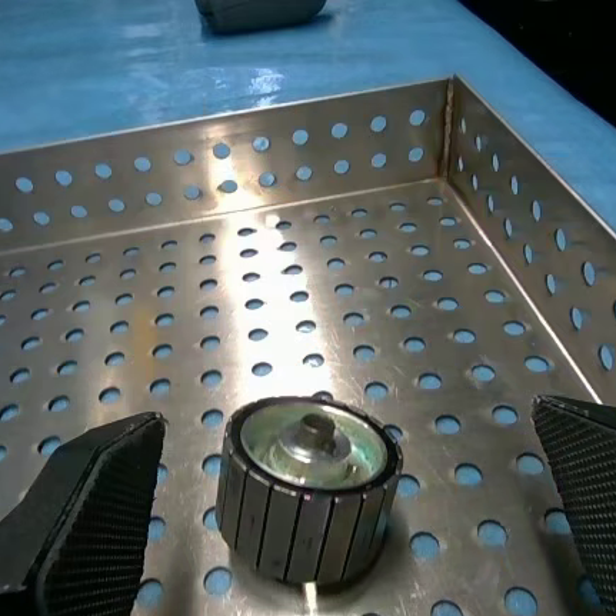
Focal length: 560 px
For a two-finger grasp, how wide is the roller @ (x=308, y=488)? Answer: I'd say 0.035 m.
What's the camera's distance to the roller @ (x=308, y=488)? Answer: I'd say 0.105 m.
